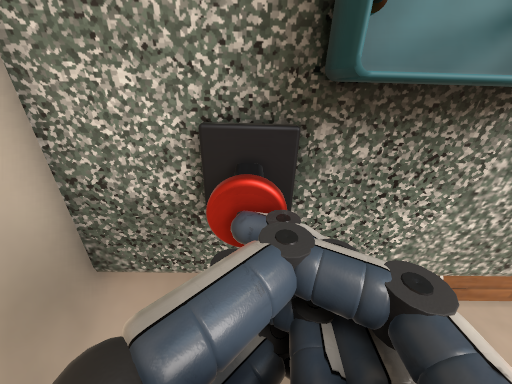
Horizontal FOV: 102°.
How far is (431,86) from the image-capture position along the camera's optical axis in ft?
0.59

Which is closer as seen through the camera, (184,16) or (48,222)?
(184,16)

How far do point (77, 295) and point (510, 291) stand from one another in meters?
2.41

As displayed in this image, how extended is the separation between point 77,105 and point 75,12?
0.223ft

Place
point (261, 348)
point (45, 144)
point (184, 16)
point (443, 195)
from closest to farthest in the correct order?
point (261, 348), point (184, 16), point (45, 144), point (443, 195)

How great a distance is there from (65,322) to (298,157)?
0.31m

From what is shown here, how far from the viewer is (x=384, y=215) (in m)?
0.24

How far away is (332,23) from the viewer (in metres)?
0.15

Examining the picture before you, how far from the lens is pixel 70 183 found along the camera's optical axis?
0.708ft

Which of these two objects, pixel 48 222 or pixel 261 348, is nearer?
pixel 261 348

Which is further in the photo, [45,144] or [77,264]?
[77,264]

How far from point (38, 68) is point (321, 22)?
0.23 meters

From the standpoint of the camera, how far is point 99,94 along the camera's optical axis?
0.587 ft

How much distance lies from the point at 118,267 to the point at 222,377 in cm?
26.2

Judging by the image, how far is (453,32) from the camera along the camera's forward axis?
6.25 inches

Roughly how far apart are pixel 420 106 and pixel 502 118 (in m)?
0.08

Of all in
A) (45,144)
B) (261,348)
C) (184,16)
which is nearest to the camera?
(261,348)

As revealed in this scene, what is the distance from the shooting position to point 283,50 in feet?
0.55

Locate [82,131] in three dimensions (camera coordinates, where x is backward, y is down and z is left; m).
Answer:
(-0.193, -0.056, 0.161)

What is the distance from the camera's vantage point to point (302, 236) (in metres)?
0.07

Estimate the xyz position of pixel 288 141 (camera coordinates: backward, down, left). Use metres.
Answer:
(-0.184, -0.045, -0.029)

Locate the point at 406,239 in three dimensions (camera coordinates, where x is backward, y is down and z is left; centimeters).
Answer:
(-25.3, 5.8, -18.3)

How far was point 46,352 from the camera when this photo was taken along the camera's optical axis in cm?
20.8
